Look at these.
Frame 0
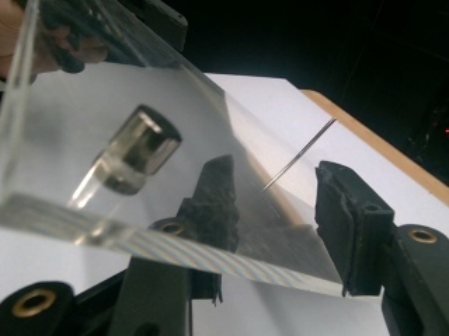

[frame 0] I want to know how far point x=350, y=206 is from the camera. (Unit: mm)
About 80 mm
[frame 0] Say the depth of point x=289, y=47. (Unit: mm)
About 1348 mm
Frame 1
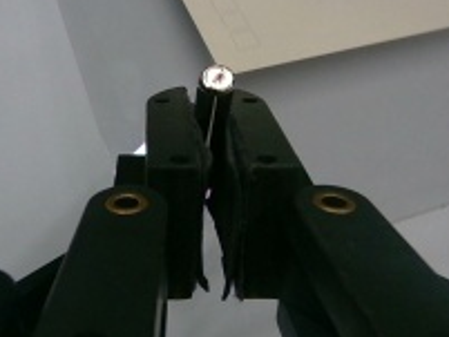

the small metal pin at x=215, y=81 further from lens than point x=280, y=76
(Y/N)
N
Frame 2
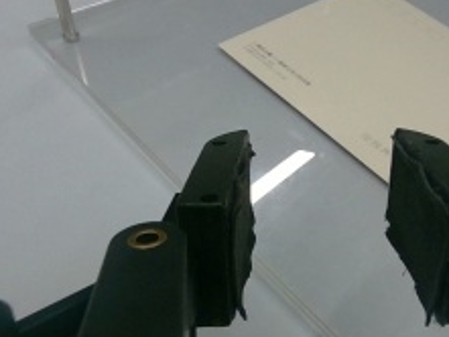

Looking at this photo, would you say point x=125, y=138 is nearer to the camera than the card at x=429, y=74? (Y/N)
Y
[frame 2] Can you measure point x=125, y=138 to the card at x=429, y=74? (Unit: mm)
About 167 mm
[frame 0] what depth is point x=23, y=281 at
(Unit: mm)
About 205 mm
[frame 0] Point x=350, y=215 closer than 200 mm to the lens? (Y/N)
Y
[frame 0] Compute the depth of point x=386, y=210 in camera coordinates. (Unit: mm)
About 74 mm
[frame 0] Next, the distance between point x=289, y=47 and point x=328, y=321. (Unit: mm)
About 1319 mm
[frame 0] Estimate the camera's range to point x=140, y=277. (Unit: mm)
About 62 mm
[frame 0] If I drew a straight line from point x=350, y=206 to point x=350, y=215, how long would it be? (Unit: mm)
About 2 mm
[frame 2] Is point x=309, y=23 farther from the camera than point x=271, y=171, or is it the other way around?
Point x=309, y=23
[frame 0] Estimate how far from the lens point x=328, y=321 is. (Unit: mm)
About 223 mm
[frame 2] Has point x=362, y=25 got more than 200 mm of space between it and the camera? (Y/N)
Y
